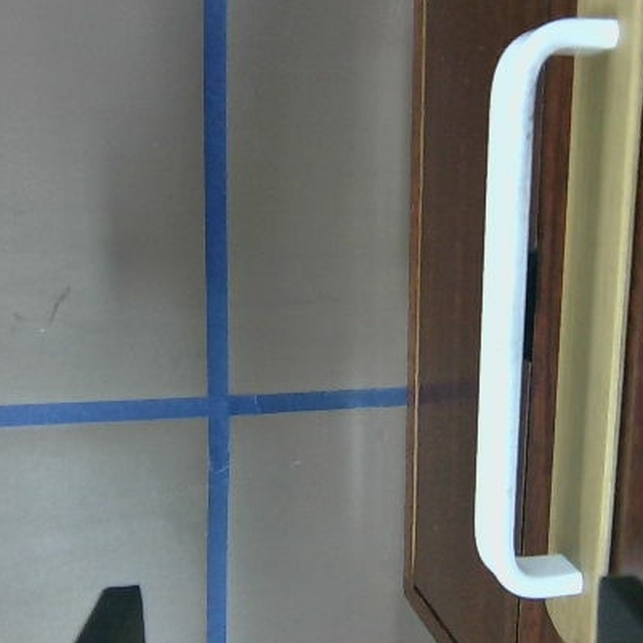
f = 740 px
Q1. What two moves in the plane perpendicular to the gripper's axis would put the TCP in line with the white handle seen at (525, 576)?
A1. right 52 mm, down 21 mm

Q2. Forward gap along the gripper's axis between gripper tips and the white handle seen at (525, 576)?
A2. around 58 mm

